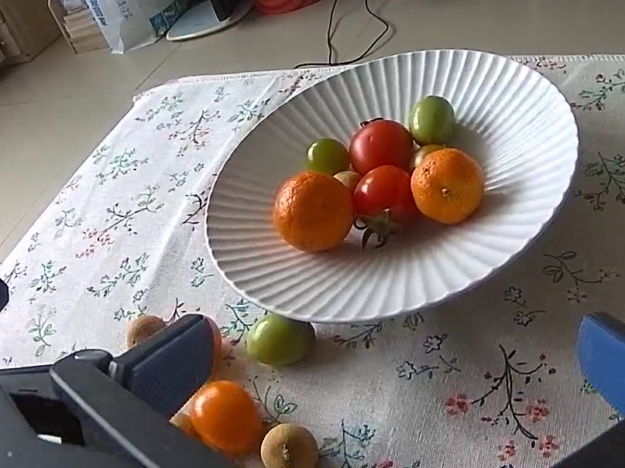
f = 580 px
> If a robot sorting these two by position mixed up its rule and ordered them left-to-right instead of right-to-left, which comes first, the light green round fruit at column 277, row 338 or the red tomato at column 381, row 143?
the light green round fruit
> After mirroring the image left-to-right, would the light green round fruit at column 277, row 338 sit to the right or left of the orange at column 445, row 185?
right
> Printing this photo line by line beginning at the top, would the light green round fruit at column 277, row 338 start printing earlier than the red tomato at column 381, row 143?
no
